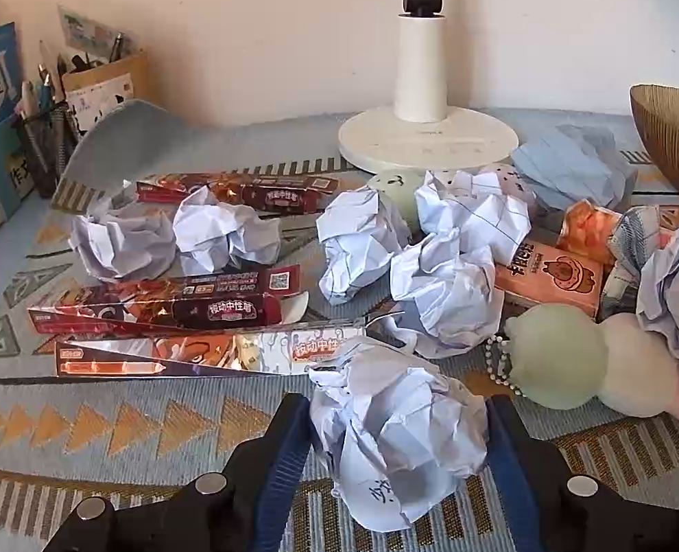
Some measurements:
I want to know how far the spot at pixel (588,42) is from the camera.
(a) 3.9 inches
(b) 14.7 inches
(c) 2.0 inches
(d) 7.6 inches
(b) 14.7 inches
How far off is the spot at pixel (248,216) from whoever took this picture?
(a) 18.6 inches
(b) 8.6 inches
(b) 8.6 inches
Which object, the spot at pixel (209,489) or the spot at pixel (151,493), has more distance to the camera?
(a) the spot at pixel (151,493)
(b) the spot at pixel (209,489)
(a) the spot at pixel (151,493)
